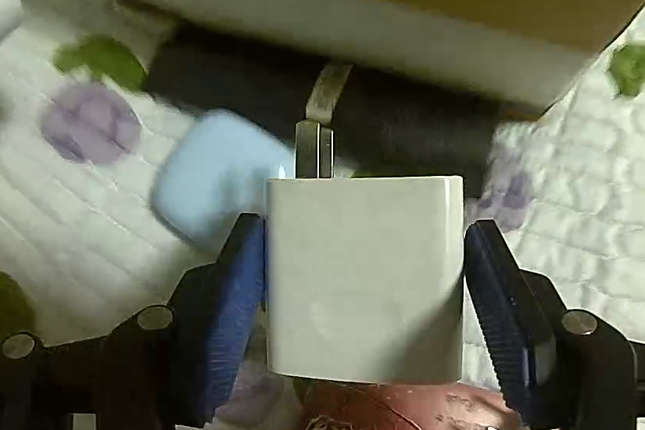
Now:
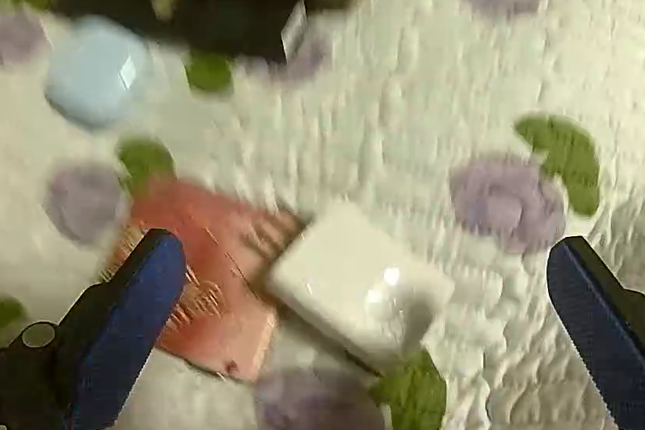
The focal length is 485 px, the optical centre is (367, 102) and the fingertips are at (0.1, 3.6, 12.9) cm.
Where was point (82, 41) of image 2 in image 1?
[203, 144]
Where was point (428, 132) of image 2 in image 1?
out of view
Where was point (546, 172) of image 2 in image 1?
out of view
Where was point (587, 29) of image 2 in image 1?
out of view
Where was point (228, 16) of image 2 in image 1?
[401, 126]
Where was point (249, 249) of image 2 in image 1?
out of view
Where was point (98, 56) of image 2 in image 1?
[228, 168]
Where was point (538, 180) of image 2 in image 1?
out of view
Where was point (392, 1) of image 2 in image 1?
[589, 120]
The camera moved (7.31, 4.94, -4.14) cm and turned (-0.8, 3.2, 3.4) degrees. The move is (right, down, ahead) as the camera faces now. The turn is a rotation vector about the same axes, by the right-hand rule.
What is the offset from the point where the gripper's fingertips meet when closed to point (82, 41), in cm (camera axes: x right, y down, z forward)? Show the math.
Match in image 1: (203, 144)
Lens distortion: too large to triangulate
Depth by eye ≈ 20.5 cm
Right of the camera ≈ -13.9 cm
Down from the camera ≈ -3.0 cm
Offset = (right, down, depth) − fingertips = (-13.9, -3.0, 20.5) − (0.1, 3.6, 12.9) = (-14.0, -6.6, 7.6) cm
Between the fingers? no
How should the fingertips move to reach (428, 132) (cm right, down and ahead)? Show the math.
Match in image 1: out of view, so can't triangulate
Depth by eye ≈ 19.5 cm
Right of the camera = (x − centre x) × depth / focal length = (428 − 367) × 19.5 / 485 = 2.5 cm
Down from the camera = (y − centre y) × depth / focal length = (132 − 102) × 19.5 / 485 = 1.2 cm
Offset = (right, down, depth) − fingertips = (2.5, 1.2, 19.5) − (0.1, 3.6, 12.9) = (2.4, -2.4, 6.6) cm
Between the fingers? no
